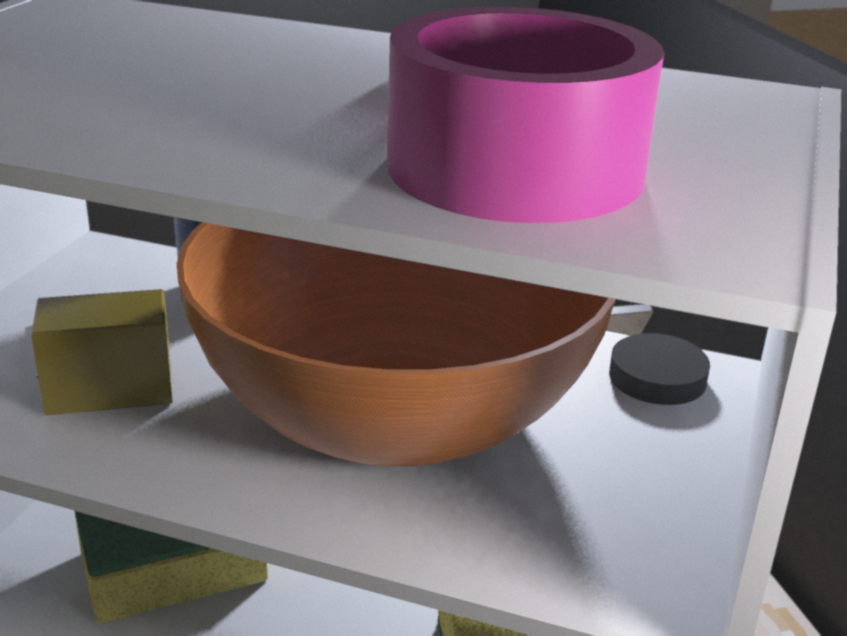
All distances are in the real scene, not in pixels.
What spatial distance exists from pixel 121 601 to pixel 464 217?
348 millimetres

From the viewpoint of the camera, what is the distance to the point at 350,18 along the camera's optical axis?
1.185 metres

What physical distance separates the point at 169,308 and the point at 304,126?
206 millimetres

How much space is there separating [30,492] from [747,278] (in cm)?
31.6

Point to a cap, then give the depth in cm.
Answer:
(659, 368), 54.8 cm

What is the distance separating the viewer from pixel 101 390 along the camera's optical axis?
1.686 feet

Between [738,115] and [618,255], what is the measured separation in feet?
0.521

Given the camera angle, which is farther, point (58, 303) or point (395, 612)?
point (395, 612)

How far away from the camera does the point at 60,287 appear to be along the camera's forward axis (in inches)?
24.59

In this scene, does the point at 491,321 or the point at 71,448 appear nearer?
the point at 71,448

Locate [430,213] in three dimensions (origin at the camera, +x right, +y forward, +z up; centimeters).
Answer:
(0.2, 36.9, 3.5)

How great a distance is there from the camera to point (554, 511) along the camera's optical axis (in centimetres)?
46.8

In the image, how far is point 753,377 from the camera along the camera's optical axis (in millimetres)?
567

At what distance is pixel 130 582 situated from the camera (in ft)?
1.949

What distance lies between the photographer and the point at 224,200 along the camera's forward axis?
1.221 feet

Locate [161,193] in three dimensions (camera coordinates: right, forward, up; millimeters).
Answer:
(-90, 377, 43)

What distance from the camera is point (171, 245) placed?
1254 mm

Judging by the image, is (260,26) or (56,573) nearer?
(260,26)
